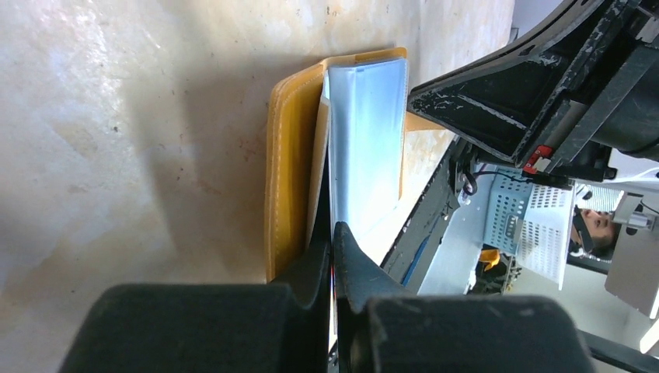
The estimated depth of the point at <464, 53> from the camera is 0.352 metres.
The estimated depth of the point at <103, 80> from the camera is 0.080 metres.
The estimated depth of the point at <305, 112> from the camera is 0.131 metres.
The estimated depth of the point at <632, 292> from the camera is 0.890 metres.
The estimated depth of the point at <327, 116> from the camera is 0.134 metres.
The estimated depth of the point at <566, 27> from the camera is 0.166 metres.
